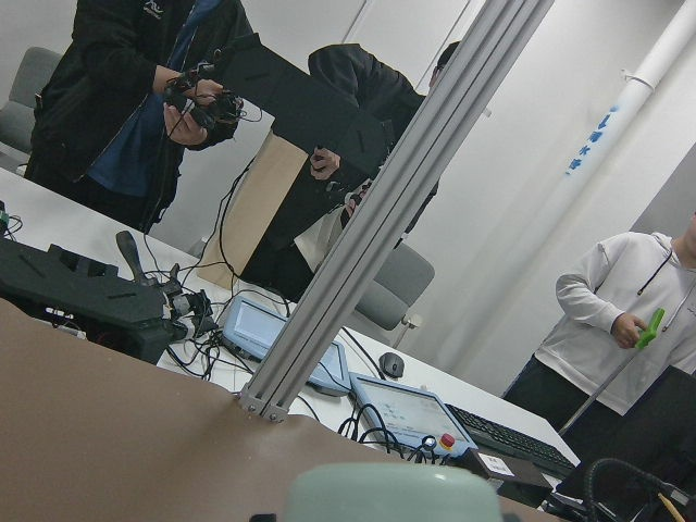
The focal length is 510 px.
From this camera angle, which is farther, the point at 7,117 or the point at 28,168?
the point at 7,117

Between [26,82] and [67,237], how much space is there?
1.25 metres

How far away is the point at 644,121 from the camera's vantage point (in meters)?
2.31

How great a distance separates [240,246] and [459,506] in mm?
1139

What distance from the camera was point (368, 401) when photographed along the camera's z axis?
106.5cm

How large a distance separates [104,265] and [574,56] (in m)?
2.42

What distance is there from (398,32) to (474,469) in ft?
6.29

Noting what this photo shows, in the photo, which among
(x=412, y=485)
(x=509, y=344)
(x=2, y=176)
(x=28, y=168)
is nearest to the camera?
(x=412, y=485)

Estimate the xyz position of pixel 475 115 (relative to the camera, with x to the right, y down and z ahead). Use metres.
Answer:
(0.150, -0.175, 0.596)

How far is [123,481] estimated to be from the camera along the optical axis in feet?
1.59

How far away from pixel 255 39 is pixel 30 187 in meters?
0.62

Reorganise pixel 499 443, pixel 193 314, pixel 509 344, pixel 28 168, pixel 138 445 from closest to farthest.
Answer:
pixel 138 445, pixel 193 314, pixel 499 443, pixel 28 168, pixel 509 344

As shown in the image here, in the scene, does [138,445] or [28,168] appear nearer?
[138,445]

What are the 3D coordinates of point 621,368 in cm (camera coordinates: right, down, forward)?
(97.2, 37.1, 179.8)

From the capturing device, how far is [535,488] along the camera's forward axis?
3.551 feet

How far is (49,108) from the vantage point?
134.0 cm

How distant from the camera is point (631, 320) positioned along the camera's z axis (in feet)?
5.78

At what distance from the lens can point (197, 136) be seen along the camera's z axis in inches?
54.82

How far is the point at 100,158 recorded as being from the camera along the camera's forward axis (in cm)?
143.3

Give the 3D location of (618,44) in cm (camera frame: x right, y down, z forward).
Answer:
(130.9, -106.8, 244.4)

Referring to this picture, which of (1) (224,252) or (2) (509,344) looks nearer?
(1) (224,252)

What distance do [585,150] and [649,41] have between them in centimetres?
67.1

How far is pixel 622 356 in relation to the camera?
1.82 metres
